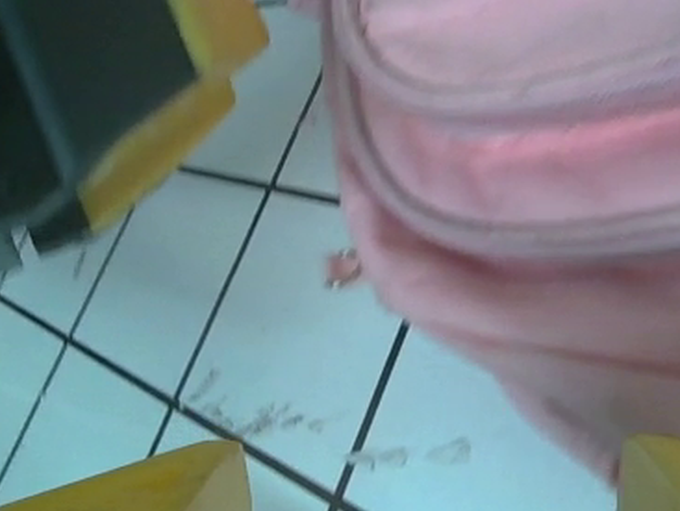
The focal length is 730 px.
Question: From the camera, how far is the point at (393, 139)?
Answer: That's 0.174 metres.

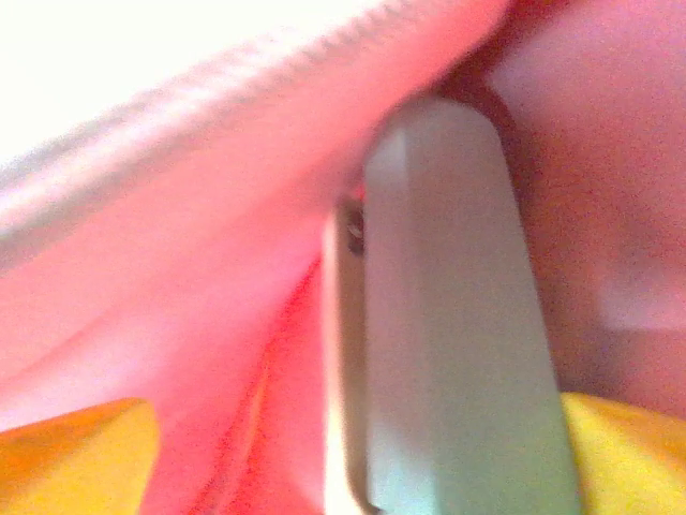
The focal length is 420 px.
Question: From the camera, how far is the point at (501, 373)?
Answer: That's 0.081 metres.

